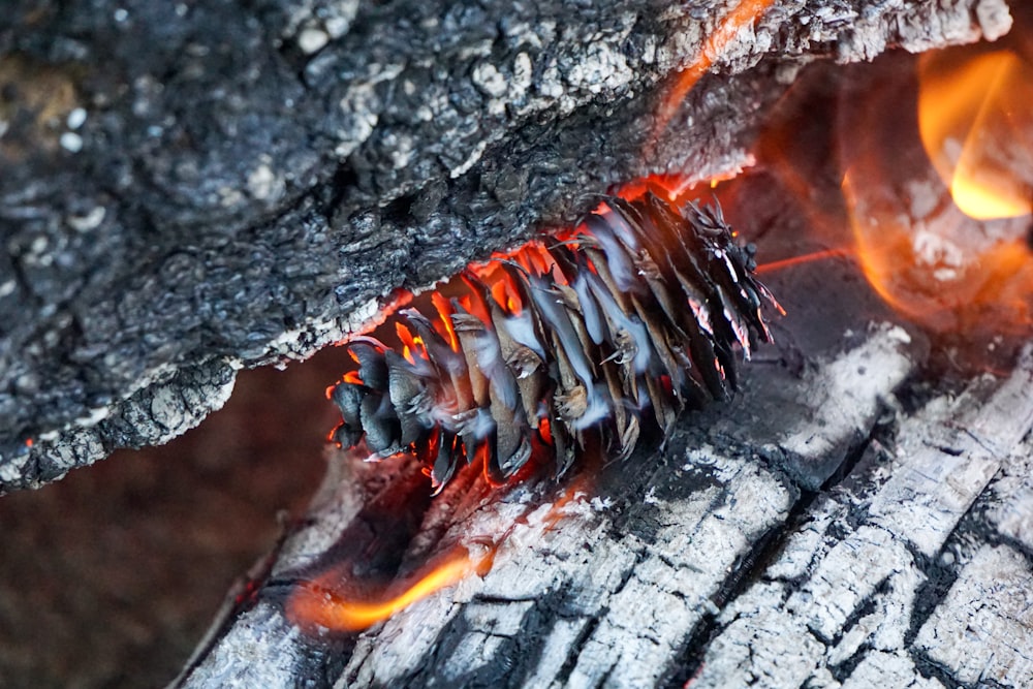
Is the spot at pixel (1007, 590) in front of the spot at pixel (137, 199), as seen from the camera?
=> no
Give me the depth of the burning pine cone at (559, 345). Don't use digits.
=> twenty-five centimetres
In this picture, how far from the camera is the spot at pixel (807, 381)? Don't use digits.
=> twenty-seven centimetres
